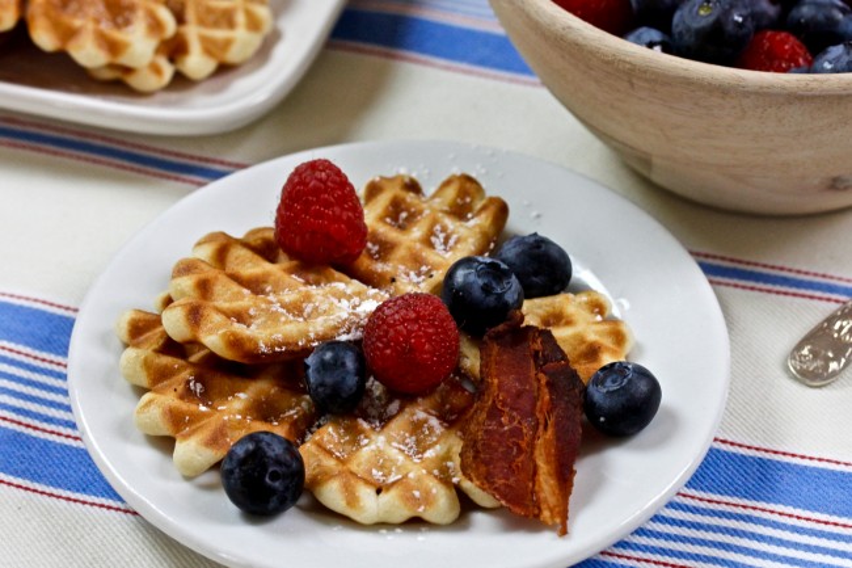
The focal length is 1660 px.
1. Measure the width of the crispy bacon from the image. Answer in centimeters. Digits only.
2.2
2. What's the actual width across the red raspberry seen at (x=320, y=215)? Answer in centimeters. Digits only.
1.9
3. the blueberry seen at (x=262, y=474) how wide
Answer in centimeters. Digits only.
1.6
